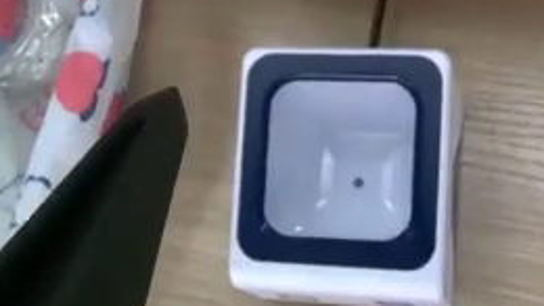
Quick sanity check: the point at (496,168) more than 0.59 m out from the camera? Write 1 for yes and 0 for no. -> 0
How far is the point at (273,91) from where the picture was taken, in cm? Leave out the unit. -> 29.6
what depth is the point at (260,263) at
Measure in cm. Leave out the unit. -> 28.9
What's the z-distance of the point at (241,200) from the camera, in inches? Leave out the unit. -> 11.6
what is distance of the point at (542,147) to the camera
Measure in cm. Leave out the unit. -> 32.3
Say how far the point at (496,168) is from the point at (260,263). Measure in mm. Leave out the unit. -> 127
